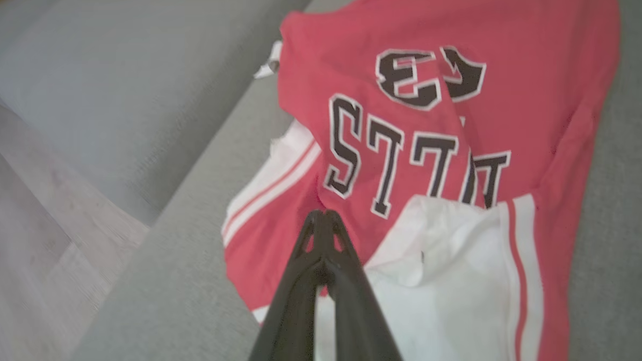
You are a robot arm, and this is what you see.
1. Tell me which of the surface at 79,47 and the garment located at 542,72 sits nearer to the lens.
the garment located at 542,72
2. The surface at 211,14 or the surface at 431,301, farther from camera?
the surface at 211,14
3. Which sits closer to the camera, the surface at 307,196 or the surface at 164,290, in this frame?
the surface at 307,196
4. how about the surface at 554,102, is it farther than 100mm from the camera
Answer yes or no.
yes
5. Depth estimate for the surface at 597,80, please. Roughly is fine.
roughly 169mm
